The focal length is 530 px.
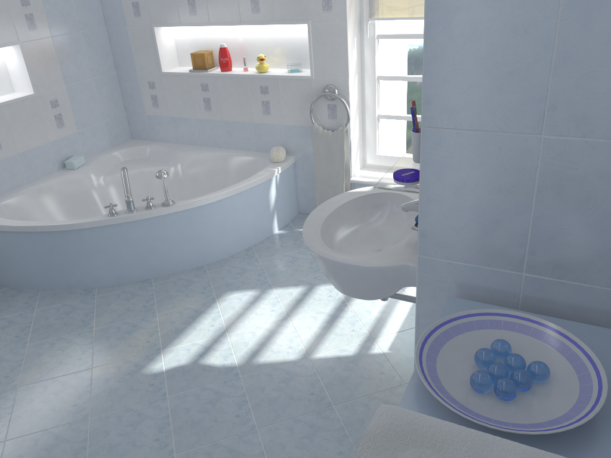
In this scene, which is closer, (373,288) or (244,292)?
(373,288)

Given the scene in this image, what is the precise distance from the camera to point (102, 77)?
4059 mm

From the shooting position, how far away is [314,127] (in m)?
3.52

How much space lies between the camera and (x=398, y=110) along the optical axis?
3481 mm

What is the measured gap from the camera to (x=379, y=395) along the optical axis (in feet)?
7.45

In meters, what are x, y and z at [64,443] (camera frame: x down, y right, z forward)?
(0.88, -0.98, 2.16)

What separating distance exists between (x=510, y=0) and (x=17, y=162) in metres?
3.43

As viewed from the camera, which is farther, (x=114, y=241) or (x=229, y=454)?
(x=114, y=241)

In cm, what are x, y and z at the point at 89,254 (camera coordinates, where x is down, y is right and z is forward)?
(15, -127, 311)

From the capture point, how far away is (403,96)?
3423 millimetres

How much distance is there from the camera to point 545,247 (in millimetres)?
1185

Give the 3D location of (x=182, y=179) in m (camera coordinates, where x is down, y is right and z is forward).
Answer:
(-0.37, -0.92, 3.98)

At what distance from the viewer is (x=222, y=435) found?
7.02 feet

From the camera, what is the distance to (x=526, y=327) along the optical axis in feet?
3.70

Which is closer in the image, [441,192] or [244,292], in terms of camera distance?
[441,192]

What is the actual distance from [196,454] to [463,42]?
69.6 inches

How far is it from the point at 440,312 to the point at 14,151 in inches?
126

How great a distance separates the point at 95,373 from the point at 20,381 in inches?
13.9

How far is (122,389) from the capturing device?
2.41 meters

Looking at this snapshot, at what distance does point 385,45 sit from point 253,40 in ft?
3.16

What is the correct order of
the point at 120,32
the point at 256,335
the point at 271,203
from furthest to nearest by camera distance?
the point at 120,32, the point at 271,203, the point at 256,335

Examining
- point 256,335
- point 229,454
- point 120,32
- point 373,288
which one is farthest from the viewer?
point 120,32

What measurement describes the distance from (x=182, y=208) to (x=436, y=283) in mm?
2099
